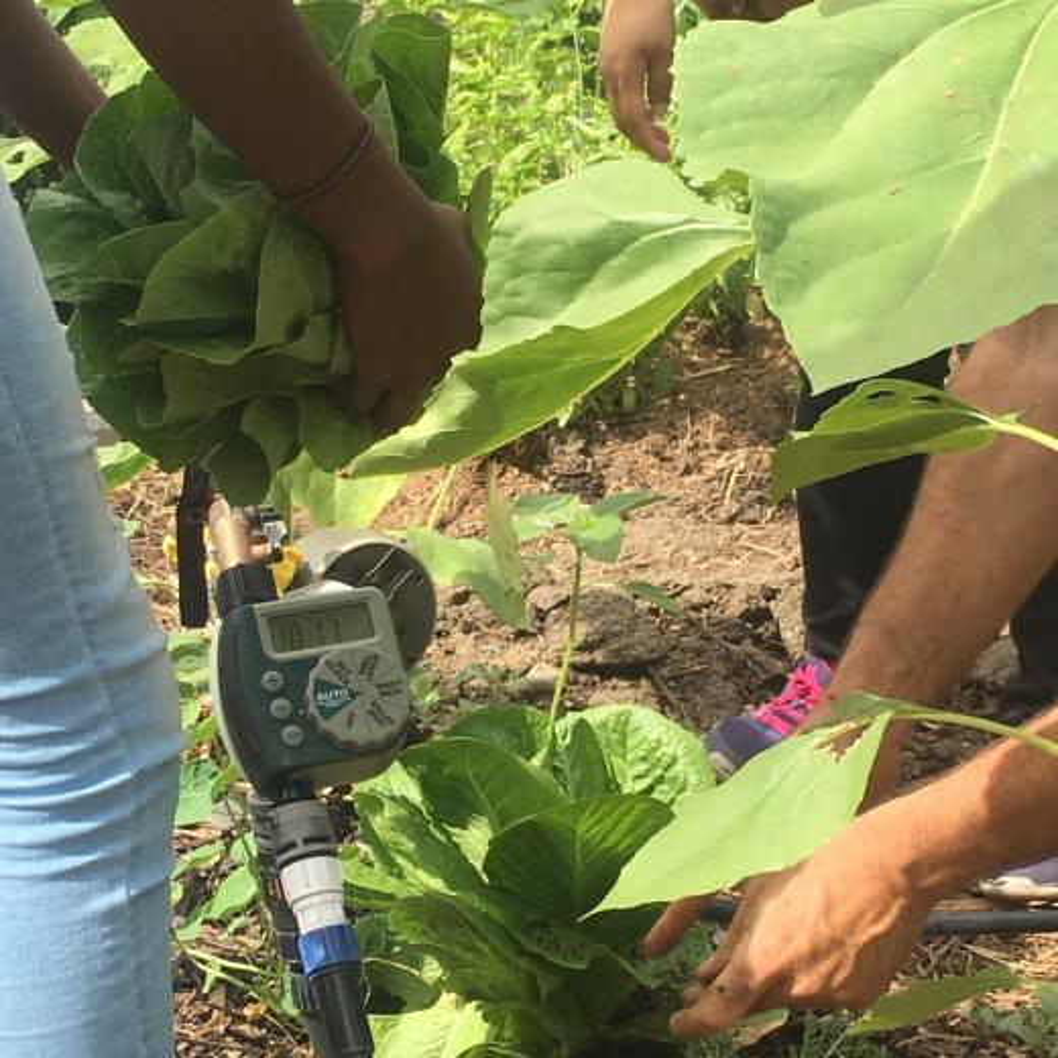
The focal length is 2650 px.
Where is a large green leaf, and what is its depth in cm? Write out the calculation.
Location: (566, 304)
Endpoints: (367, 475), (688, 190)
Size in pixels = √((688 − 367)² + (475 − 190)²) = 429 px
Real size ≈ 18.5 cm
Depth = focal length × real size / size in pixels = 2650 × 18.5 / 429 = 114.3 cm
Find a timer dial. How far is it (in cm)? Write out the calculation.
Location: (359, 698)
Endpoints: (318, 664), (403, 735)
Size in pixels = √((403 − 318)² + (735 − 664)²) = 111 px
Real size ≈ 6.5 cm
Depth = focal length × real size / size in pixels = 2650 × 6.5 / 111 = 155.2 cm
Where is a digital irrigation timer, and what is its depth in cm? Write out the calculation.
Location: (316, 680)
Endpoints: (247, 778), (407, 554)
Size in pixels = √((407 − 247)² + (778 − 554)²) = 275 px
Real size ≈ 16.1 cm
Depth = focal length × real size / size in pixels = 2650 × 16.1 / 275 = 155.1 cm
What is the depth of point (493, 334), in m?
1.117
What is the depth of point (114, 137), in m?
1.450
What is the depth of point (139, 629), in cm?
138.2
